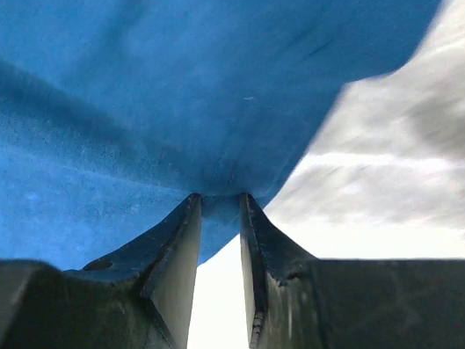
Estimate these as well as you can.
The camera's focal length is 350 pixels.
required lateral move for the blue cloth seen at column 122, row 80 ... Left
